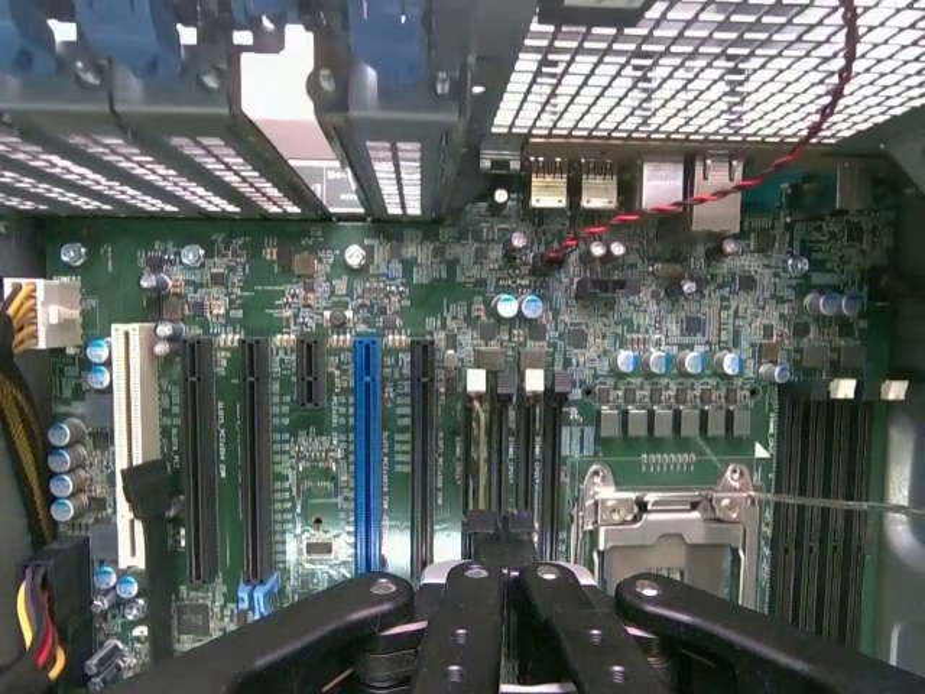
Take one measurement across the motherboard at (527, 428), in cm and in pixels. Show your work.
Physical size ≈ 26.6 cm
Edge pixels: (80, 446), (777, 419)
Size in the image = √((777 − 80)² + (446 − 419)²) = 698 px
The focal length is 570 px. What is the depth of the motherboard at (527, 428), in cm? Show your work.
Distance = focal length × physical size / size in the image = 570 × 26.6 / 698 = 21.7 cm
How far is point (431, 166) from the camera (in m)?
0.136
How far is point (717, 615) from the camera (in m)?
0.092
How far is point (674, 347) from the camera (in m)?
0.219
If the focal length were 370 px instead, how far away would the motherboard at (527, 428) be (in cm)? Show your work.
Distance = focal length × physical size / size in the image = 370 × 26.6 / 698 = 14.1 cm
